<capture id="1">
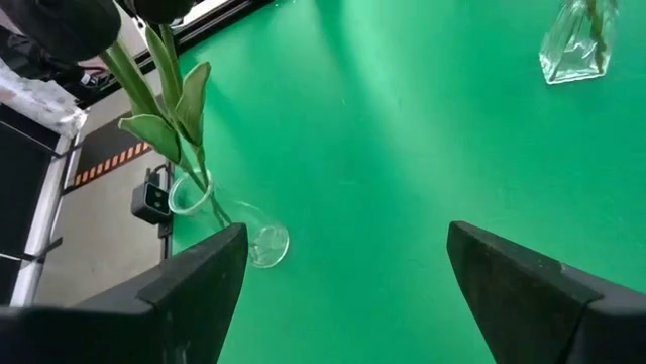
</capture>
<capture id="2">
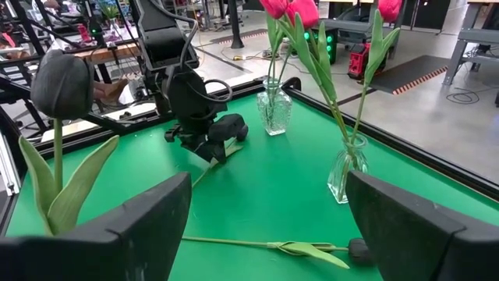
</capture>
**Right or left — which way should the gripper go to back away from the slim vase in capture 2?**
left

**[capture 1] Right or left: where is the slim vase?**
left

